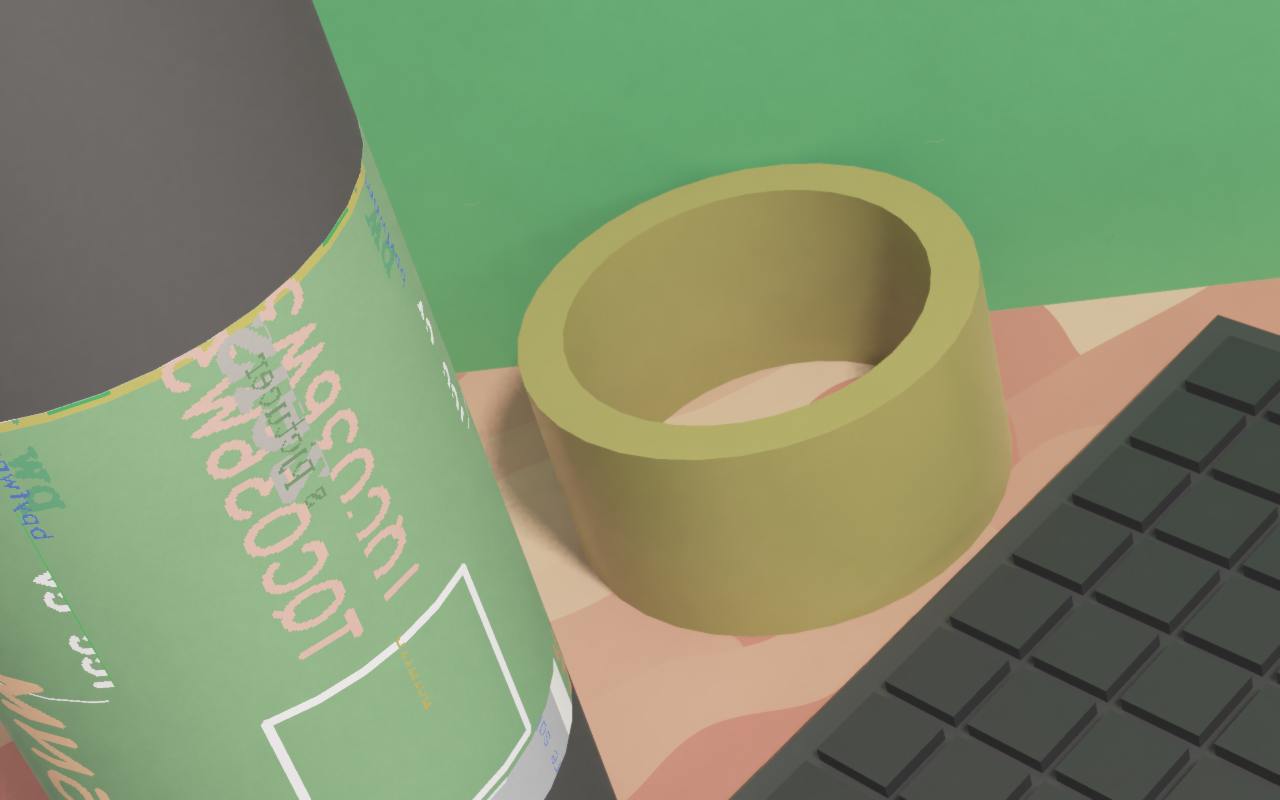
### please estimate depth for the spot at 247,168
11.1 inches

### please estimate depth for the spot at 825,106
18.5 inches

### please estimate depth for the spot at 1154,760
14.6 inches

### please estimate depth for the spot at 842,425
16.1 inches

